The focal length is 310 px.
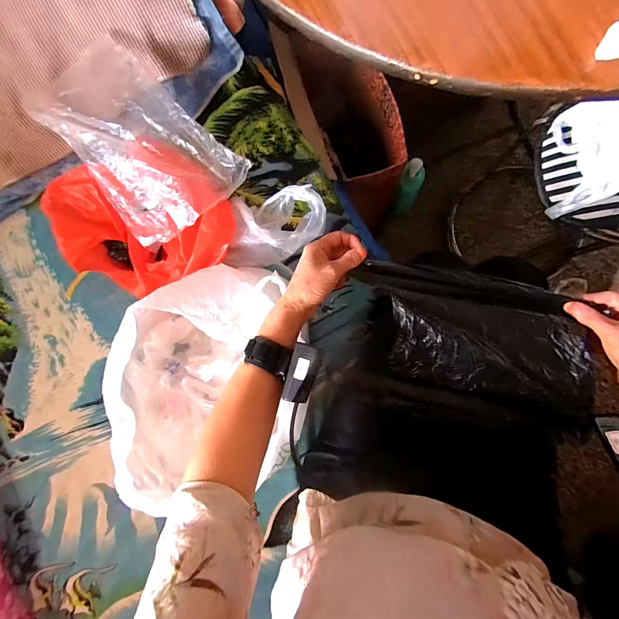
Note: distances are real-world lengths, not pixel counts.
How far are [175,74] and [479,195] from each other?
0.88 meters

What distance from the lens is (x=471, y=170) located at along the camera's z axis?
0.94 m

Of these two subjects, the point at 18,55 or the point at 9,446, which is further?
the point at 9,446

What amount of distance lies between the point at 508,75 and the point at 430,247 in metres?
0.84

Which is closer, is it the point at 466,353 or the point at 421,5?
the point at 421,5

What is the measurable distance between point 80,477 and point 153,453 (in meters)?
0.26

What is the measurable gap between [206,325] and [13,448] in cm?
58.6

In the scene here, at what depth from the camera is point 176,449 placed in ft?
1.65

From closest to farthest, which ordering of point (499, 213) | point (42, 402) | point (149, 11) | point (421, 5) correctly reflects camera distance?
1. point (421, 5)
2. point (149, 11)
3. point (42, 402)
4. point (499, 213)

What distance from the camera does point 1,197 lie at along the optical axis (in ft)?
1.92

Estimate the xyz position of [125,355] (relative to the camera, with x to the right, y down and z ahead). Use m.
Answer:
(-0.233, 0.058, 0.388)

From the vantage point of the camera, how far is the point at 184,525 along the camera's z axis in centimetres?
28.1

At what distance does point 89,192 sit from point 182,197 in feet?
0.62

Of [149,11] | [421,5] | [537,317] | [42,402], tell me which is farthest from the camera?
[42,402]

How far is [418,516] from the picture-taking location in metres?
0.34

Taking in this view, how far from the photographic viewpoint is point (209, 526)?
27.6cm

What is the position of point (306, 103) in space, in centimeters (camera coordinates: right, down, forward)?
(-0.6, -41.7, 62.1)

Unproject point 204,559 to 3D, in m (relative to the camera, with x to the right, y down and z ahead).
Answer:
(-0.085, 0.204, 0.250)

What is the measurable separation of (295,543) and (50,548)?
0.53 metres

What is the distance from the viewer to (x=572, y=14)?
0.788ft

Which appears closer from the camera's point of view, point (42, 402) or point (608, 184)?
point (608, 184)

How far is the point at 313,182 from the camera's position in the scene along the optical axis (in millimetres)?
574

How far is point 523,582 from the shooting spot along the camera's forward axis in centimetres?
26.9
